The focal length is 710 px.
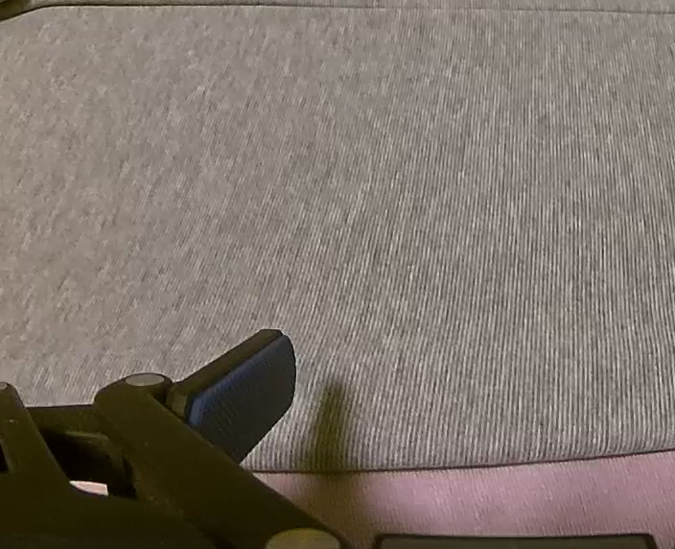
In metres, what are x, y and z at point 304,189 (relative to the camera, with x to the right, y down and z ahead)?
(-0.012, -0.030, 0.253)

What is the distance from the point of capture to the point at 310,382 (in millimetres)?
205

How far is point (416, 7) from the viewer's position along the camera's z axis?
0.31 metres

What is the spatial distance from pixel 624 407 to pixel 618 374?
11 mm

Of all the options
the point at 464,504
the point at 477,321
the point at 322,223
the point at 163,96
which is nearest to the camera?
the point at 464,504

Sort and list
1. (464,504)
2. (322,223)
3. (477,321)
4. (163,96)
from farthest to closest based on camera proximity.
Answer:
(163,96) → (322,223) → (477,321) → (464,504)

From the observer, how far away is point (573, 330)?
7.96 inches

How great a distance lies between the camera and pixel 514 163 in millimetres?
245

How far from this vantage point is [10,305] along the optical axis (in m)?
0.24

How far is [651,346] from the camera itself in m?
0.20

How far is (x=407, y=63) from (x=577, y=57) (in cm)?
7.2

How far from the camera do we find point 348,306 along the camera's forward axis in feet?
0.72

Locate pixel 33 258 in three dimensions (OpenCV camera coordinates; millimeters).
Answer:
(-114, -2, 250)

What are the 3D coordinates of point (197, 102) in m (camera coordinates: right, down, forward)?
(-0.059, -0.068, 0.287)

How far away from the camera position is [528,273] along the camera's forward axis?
0.22 m

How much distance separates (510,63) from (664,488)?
0.18 m

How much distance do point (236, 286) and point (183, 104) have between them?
9.6 centimetres

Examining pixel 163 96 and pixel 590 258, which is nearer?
pixel 590 258

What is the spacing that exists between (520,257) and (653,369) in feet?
0.18

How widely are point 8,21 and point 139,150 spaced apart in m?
0.14

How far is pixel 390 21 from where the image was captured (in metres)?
0.30

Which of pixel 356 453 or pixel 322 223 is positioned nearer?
pixel 356 453
